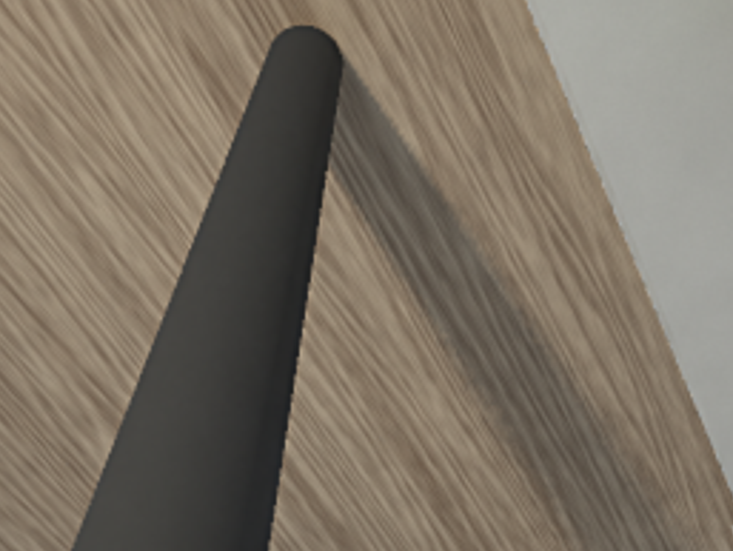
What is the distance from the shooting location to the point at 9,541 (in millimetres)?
1533

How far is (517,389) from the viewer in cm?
135.8

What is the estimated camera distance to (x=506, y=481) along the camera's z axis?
1.447 metres

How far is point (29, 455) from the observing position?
4.731 feet
